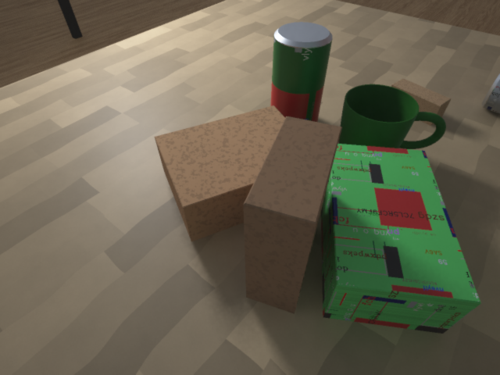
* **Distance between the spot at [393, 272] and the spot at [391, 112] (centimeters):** 24
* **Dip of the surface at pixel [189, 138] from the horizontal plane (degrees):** 0
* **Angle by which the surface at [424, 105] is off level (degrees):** 90
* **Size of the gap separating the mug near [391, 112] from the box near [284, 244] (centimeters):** 10
